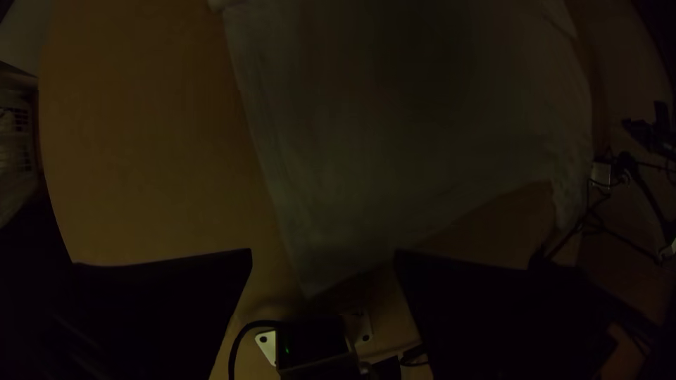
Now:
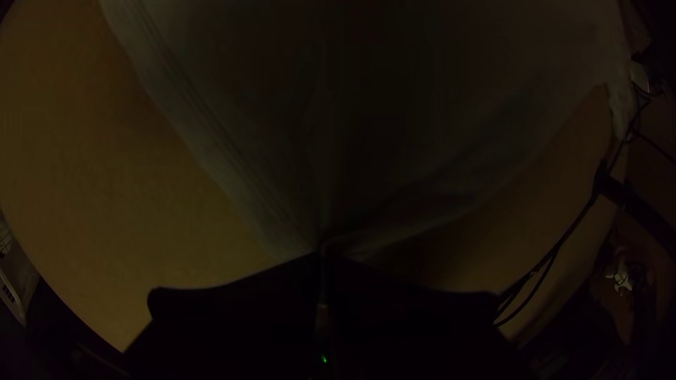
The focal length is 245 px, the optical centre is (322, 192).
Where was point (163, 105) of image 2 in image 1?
[255, 142]
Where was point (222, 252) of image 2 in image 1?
[253, 239]
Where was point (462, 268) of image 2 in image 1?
[400, 300]
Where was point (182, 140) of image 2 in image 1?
[260, 166]
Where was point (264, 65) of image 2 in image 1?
[318, 145]
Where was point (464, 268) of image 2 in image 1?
[401, 301]
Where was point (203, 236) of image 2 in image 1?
[246, 225]
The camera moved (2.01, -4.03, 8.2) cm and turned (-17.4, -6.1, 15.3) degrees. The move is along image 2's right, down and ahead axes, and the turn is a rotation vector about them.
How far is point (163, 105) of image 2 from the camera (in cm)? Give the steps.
Same point in image 1: (255, 142)
Lens distortion: too large to triangulate
Estimated depth ≈ 8.2 cm
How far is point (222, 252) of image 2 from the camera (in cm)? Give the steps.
Same point in image 1: (253, 239)
Lens distortion: too large to triangulate
Estimated depth ≈ 11.4 cm
